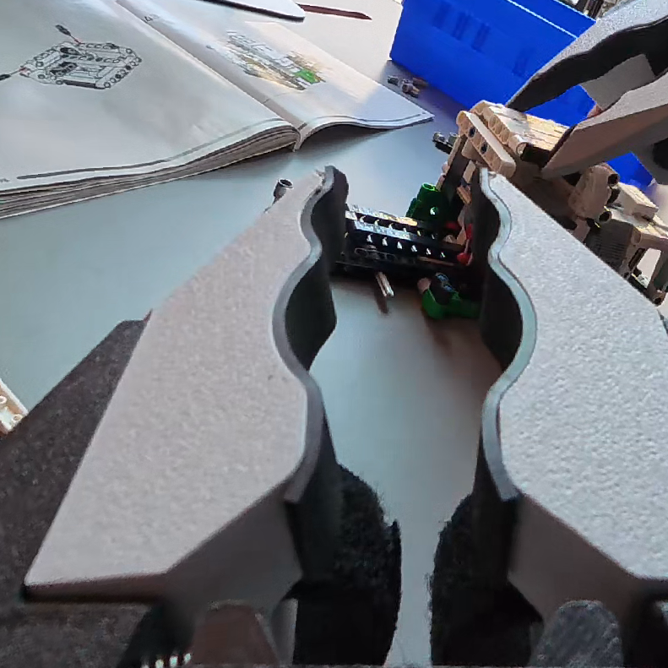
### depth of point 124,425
8.4 centimetres

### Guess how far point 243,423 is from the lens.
8.3 centimetres

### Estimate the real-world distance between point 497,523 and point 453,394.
20.6 centimetres

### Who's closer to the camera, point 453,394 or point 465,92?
point 453,394

